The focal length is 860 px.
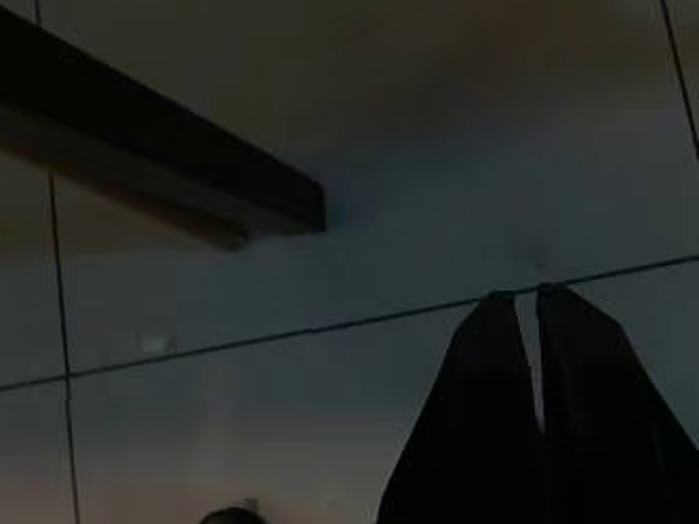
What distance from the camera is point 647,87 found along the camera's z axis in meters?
0.67

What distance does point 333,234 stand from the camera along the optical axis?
732 mm

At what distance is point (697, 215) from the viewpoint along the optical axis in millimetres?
639

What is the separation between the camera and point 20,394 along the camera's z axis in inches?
31.71

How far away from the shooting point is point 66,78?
419mm

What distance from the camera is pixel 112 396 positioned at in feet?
2.54

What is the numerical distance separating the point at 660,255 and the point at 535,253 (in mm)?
98

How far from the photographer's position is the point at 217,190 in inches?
22.45

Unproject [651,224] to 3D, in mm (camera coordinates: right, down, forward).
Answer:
(239, -30, 649)

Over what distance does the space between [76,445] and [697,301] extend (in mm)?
541

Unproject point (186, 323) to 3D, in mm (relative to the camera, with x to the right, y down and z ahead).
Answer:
(-139, 51, 761)

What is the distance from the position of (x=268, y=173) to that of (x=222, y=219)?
3.70 inches

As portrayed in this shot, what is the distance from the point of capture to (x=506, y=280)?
0.68 m

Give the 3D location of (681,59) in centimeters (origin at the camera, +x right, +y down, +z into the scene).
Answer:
(27.0, -16.5, 65.9)

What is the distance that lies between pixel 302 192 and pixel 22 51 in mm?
320

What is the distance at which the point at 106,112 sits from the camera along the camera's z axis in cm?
44.9
